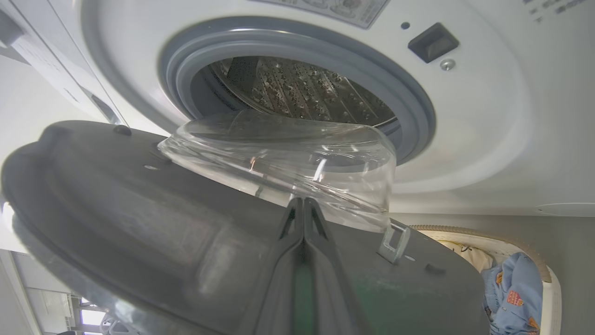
The point at (x=158, y=102): more than 60 centimeters from the lens or not?
A) No B) Yes
A
Estimate the distance that separates the point at (x=498, y=47) and the point at (x=478, y=251).
A) 24.7 centimeters B) 40.4 centimeters C) 15.1 centimeters
B
Who is nearer to the camera, the point at (x=478, y=251) or the point at (x=530, y=171)?
A) the point at (x=478, y=251) B) the point at (x=530, y=171)
B
Is the point at (x=498, y=47) nearer the camera than the point at (x=535, y=239) is?
A) No B) Yes
B
